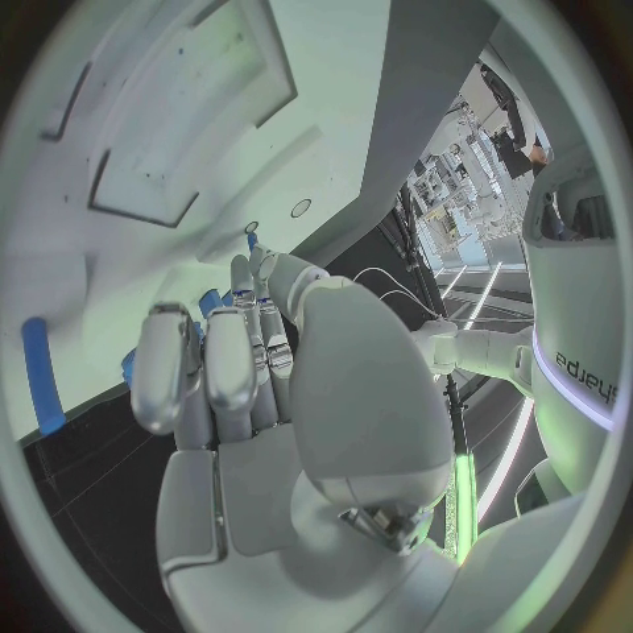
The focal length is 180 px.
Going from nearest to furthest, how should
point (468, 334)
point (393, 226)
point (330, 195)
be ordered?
point (330, 195) < point (468, 334) < point (393, 226)

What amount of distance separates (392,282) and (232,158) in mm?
679

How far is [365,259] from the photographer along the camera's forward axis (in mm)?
640

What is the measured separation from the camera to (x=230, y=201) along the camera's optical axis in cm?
9.3

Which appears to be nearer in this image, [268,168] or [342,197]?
[268,168]

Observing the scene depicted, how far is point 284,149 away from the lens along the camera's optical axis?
0.284 ft

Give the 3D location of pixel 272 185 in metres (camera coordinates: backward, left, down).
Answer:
(-0.106, 0.025, -0.070)

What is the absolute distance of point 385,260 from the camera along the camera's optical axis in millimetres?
646

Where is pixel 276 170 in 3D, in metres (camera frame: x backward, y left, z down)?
(-0.097, 0.021, -0.073)

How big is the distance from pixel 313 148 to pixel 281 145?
0.029 metres

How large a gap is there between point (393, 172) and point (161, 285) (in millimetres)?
328

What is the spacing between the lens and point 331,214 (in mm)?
234

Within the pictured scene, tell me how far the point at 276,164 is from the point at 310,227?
137mm

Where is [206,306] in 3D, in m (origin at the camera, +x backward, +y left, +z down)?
(-0.165, 0.107, -0.008)

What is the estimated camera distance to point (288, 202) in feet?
0.447

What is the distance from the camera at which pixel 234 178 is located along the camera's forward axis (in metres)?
0.080

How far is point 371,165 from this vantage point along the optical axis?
173 mm

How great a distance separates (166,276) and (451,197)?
3558 mm

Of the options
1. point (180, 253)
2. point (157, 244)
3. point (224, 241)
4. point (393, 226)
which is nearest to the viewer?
point (157, 244)

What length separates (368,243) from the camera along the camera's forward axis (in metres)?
0.639

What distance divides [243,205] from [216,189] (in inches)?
1.05

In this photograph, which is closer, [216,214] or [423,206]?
[216,214]

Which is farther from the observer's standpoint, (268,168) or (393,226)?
(393,226)
